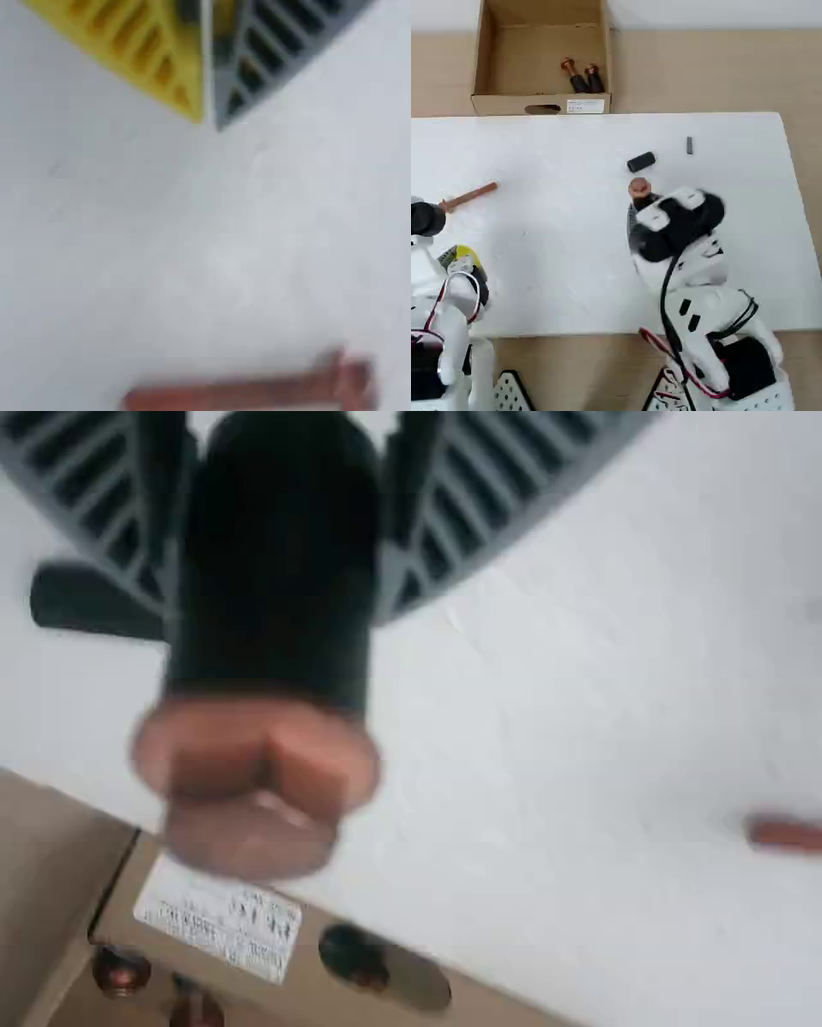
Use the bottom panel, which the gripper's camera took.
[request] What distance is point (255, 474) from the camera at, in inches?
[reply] Roughly 3.1 in.
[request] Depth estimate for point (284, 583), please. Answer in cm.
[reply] Depth: 7.3 cm.
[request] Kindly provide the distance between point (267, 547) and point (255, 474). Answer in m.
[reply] Best guess: 0.012 m.
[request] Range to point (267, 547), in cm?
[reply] Depth: 7.4 cm.
